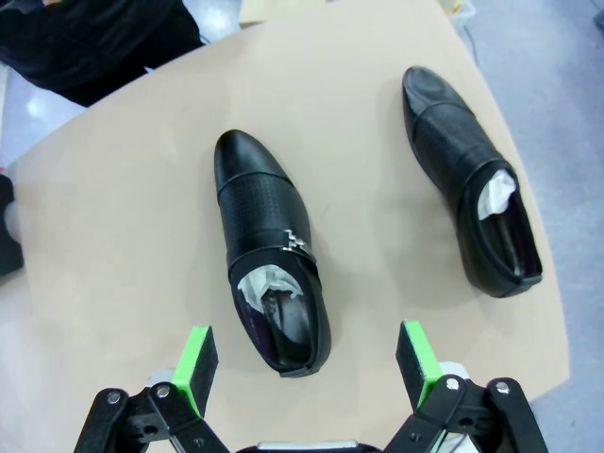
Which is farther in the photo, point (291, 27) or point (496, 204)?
point (291, 27)

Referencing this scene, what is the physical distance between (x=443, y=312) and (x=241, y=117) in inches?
13.18

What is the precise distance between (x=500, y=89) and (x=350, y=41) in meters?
1.249

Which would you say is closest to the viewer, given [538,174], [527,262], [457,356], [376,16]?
[527,262]

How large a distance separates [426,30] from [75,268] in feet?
1.940

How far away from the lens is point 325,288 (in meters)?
0.378

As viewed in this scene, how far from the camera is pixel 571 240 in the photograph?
1.169 metres

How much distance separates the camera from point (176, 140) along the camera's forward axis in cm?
41.1

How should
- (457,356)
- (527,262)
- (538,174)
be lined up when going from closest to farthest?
(527,262), (457,356), (538,174)

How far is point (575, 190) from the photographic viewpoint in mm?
1178

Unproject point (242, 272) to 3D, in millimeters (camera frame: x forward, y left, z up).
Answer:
(294, 52, -33)

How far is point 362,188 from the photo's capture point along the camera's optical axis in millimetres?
380

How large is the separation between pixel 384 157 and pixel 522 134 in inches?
49.50

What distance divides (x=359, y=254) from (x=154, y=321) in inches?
10.51

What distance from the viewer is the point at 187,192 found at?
0.404 metres

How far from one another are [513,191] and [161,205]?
1.312 feet

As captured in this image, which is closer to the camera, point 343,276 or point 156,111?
point 343,276

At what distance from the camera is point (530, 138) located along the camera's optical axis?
1.221 metres

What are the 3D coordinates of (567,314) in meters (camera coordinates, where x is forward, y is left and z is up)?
(1.148, -1.166, -0.354)

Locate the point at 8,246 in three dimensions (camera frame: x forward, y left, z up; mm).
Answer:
(406, 473, -20)

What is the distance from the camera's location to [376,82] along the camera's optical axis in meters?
0.386

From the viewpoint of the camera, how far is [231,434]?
377 millimetres

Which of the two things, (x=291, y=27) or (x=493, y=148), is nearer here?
(x=493, y=148)
